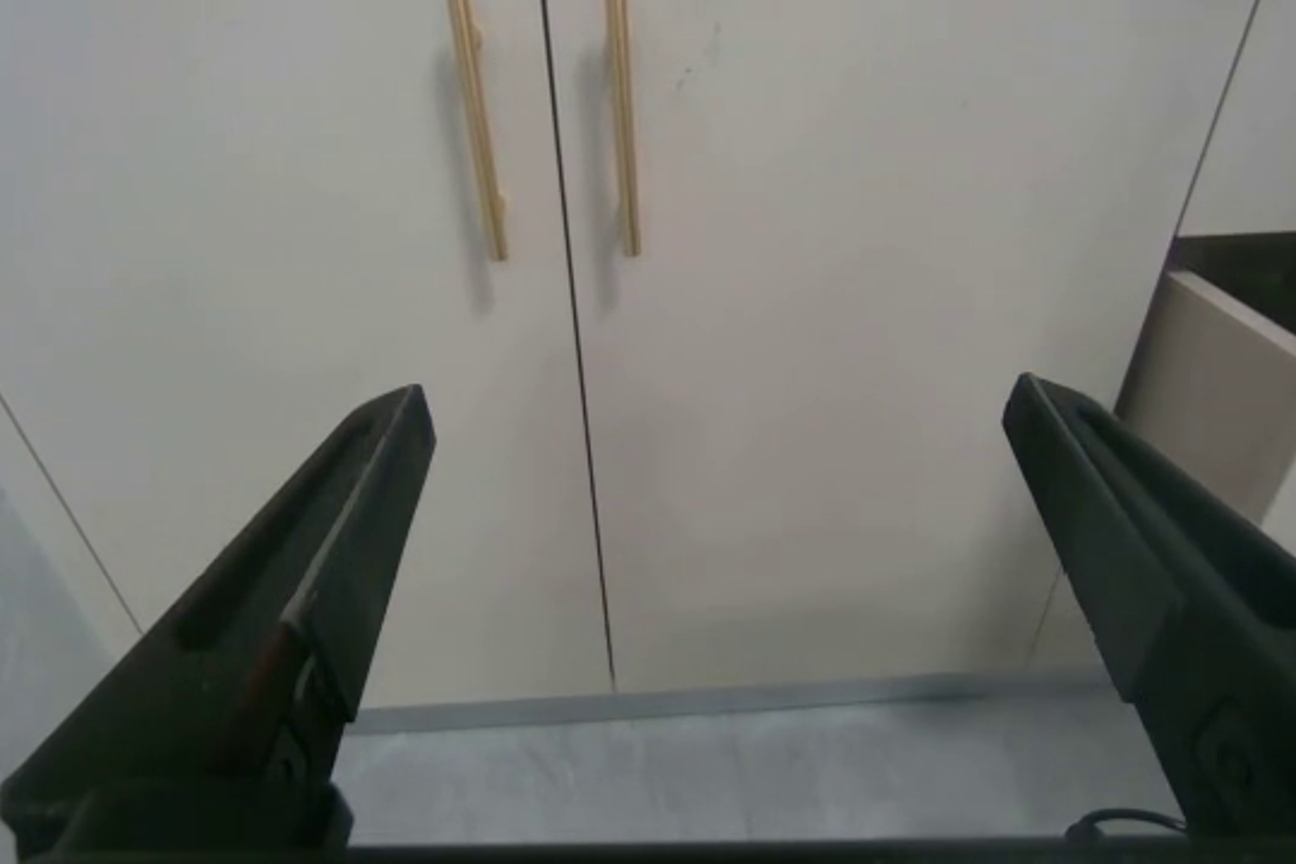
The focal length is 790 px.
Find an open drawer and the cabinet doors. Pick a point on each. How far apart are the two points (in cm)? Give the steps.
Open drawer: pixel (1234, 385), depth ≈ 49.7 cm
Cabinet doors: pixel (860, 363), depth ≈ 55.5 cm
Offset in the image plane ≈ 22.7 cm
Depth offset = 55.5 - 49.7 = 5.8 cm
Straight-line distance = √(offset in the image plane² + depth offset²) = √(22.7² + 5.8²) = 23.4 cm
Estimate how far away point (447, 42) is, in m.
0.421
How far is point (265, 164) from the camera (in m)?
0.450
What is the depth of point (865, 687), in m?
0.814
